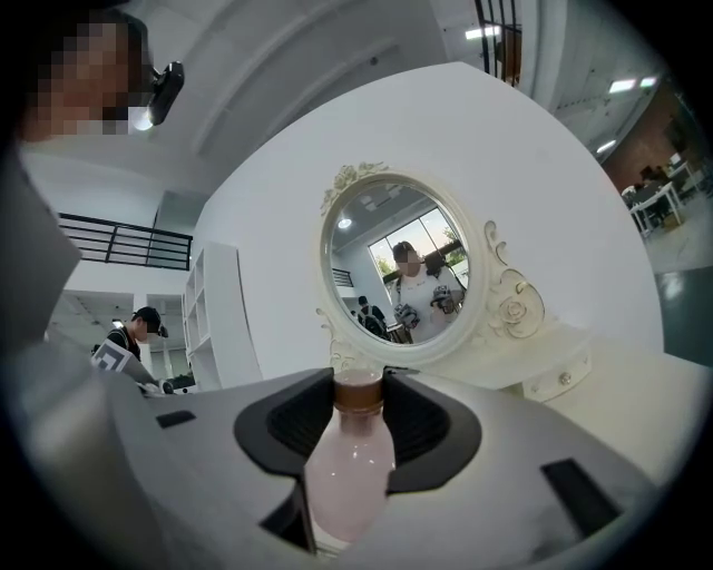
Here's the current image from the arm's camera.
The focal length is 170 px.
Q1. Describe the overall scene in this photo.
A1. A gripper's dark jaws are in front of a cream vanity with an ornate oval mirror, which reflects a person and a bright window. A person is close to the camera on the left, and another in a dark cap is working further back near white shelves. The setting is a large indoor space with white walls, a railed upper level and desks in the distance on the right.

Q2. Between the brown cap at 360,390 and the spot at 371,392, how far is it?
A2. 0.3in

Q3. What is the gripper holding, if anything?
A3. A small pinkish bottle with a brown cap.

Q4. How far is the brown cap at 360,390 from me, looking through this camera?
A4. 3.6in

